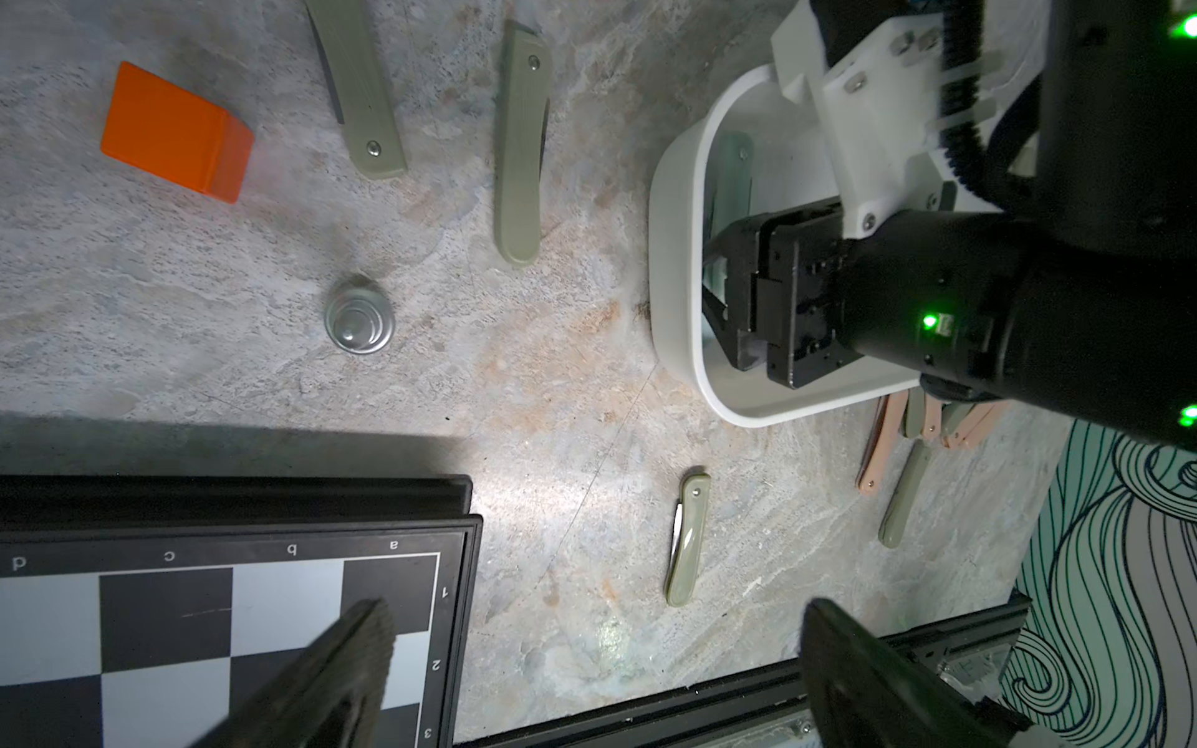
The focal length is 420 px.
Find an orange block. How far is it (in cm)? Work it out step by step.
Position in the image: (168, 131)
Edges: (160, 176), (194, 94)
Apparent size = sqrt((194 - 160)**2 + (176 - 94)**2) = 89 px
True size ~ 2.8 cm
Depth = focal length * true size / apparent size = 420 * 2.8 / 89 = 13.2 cm
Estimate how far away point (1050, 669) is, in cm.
57.3
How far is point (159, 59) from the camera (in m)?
0.157
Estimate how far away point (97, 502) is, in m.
0.166
